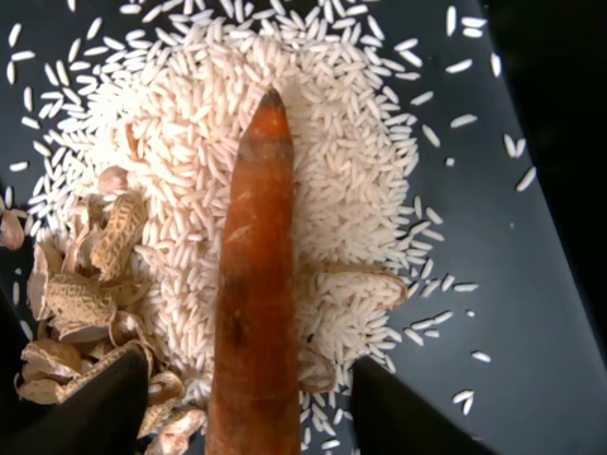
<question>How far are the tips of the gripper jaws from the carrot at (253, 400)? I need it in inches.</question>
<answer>~0.3 inches</answer>
